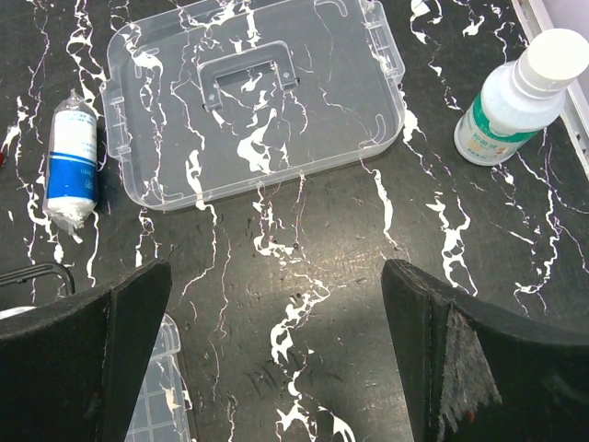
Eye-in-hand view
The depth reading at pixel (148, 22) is 336 millimetres.
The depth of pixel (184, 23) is 331 millimetres.
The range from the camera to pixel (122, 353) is 105 millimetres.
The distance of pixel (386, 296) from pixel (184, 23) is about 317 millimetres.
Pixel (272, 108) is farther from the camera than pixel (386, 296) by 159 millimetres.
